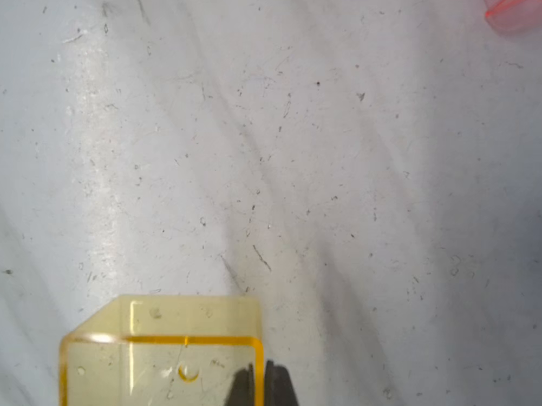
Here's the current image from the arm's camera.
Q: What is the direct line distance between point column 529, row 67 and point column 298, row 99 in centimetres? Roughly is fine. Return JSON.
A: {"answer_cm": 11}
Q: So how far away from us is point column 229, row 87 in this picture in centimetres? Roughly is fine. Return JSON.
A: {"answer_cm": 16}
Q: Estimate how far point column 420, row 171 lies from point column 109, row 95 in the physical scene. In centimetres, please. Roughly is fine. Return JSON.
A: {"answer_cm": 14}
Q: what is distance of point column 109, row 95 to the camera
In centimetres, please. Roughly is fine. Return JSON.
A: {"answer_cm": 16}
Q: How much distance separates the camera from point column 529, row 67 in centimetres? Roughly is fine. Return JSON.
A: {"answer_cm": 17}
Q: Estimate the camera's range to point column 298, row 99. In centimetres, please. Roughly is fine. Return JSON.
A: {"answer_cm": 16}
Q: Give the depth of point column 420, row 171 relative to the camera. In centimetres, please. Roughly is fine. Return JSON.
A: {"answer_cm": 17}
